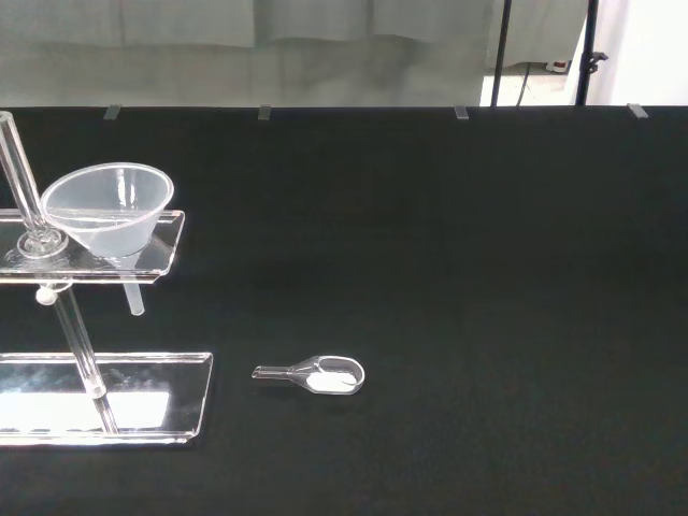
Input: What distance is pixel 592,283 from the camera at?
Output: Pixel 592,283 sits about 745 millimeters away.
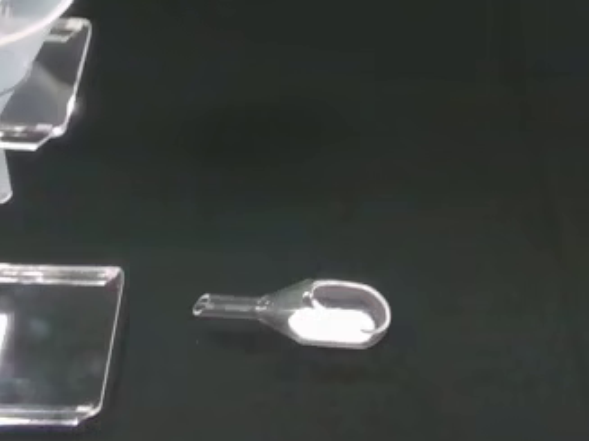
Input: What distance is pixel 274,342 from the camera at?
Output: Pixel 274,342 sits about 600 millimeters away.
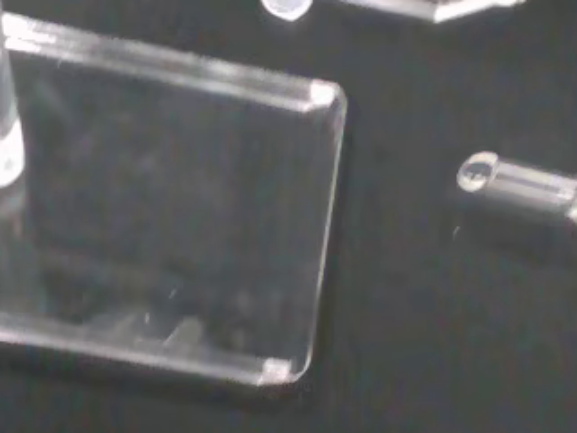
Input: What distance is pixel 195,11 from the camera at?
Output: Pixel 195,11 sits about 360 millimeters away.
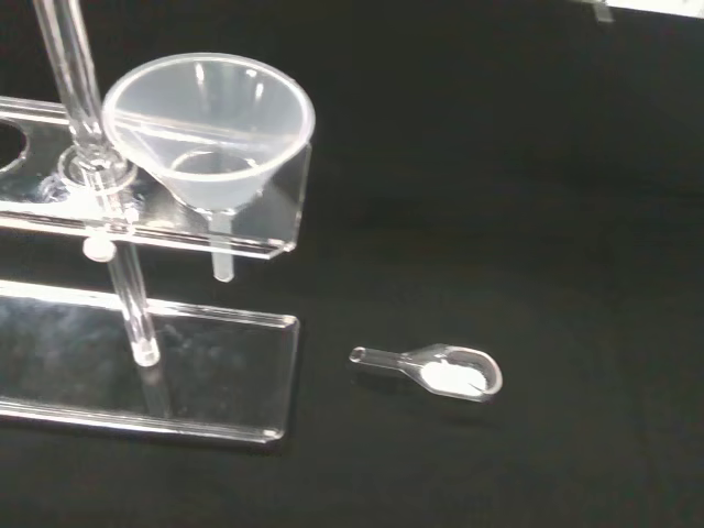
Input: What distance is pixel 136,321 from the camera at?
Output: Pixel 136,321 sits about 416 millimeters away.
